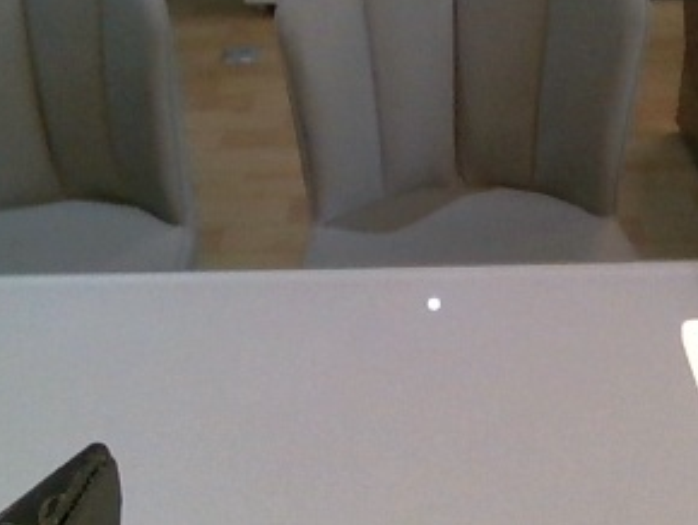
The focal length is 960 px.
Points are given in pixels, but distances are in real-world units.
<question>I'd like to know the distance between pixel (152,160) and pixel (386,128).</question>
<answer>I get 0.32 meters.</answer>
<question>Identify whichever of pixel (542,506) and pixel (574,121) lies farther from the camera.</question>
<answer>That's pixel (574,121).</answer>
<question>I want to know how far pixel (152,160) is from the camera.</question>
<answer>Roughly 1.31 meters.</answer>
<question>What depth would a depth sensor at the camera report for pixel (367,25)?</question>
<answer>Around 1.20 meters.</answer>
